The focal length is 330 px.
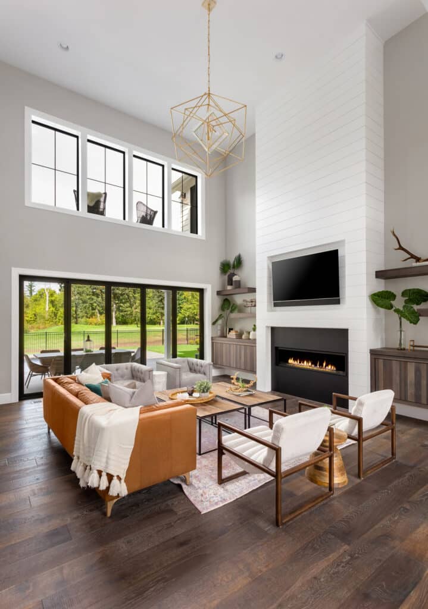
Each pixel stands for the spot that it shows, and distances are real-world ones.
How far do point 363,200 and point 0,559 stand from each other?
5.58 metres

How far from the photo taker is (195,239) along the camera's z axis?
7.99m

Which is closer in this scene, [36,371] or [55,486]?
[55,486]

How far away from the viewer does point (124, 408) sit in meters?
2.56

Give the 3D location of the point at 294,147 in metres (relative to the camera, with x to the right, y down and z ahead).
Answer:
(1.49, -2.89, 6.00)

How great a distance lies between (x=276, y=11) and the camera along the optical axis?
466cm

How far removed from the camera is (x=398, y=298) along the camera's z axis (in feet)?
16.5

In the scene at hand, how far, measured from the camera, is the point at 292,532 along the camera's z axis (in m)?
2.22

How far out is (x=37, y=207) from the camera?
5852 millimetres

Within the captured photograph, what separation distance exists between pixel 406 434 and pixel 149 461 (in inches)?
130

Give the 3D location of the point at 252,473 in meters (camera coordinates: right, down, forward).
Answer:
(0.30, 1.30, 2.51)

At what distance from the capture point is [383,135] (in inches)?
207

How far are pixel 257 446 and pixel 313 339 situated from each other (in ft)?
11.2

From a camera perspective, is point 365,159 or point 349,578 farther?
point 365,159

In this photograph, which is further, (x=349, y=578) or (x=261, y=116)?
(x=261, y=116)

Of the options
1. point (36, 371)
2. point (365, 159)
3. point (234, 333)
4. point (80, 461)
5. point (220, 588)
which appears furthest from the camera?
point (234, 333)

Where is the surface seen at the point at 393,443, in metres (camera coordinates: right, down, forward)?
(1.83, 1.42, 3.33)

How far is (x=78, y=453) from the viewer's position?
8.54 ft

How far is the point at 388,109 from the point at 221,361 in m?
5.80

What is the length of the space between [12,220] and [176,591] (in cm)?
588

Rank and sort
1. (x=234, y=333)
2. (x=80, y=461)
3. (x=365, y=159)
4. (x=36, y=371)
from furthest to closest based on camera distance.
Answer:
(x=234, y=333) > (x=36, y=371) > (x=365, y=159) > (x=80, y=461)

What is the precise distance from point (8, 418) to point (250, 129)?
24.6ft

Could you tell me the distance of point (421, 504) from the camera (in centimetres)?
255
